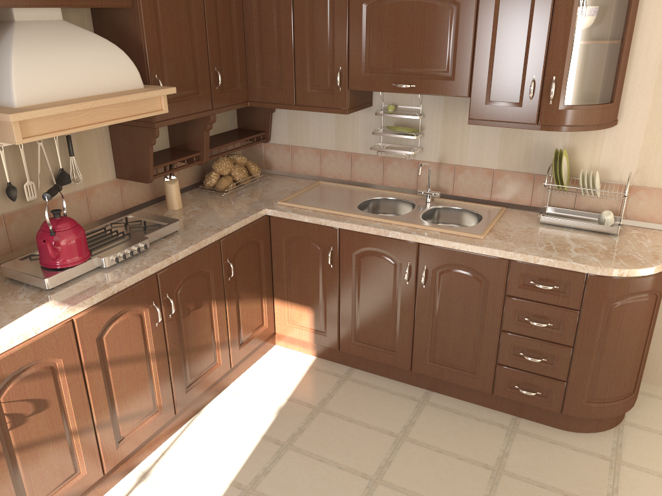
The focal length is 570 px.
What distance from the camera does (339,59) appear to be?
279cm

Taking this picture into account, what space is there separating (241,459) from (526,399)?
4.27 feet

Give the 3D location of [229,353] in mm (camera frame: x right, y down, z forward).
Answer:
(-506, 529, 2869)

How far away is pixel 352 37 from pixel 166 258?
4.43ft

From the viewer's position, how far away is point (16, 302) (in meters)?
2.01

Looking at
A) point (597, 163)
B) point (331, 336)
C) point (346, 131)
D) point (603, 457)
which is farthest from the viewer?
point (346, 131)

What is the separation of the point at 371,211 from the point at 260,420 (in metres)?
1.22

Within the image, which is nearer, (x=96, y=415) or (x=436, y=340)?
(x=96, y=415)

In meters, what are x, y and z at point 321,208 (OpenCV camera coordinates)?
(-0.05, -0.20, 2.88)

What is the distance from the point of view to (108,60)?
222 centimetres

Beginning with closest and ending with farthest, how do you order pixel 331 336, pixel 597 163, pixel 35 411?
pixel 35 411, pixel 597 163, pixel 331 336

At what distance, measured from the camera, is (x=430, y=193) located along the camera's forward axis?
9.77 ft

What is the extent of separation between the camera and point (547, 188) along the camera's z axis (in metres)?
2.82

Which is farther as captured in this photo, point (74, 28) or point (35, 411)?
point (74, 28)

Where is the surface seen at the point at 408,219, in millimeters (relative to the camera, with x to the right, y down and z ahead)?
(371, -135, 2757)

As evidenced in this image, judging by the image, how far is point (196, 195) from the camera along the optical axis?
10.3ft

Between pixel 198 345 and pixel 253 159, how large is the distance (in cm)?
141

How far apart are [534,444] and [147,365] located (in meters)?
1.70

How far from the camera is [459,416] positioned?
8.86 ft

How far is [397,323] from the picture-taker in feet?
9.23

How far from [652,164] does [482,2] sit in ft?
3.46

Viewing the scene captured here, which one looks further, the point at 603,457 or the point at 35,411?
the point at 603,457

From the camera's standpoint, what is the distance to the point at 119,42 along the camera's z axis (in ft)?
8.14
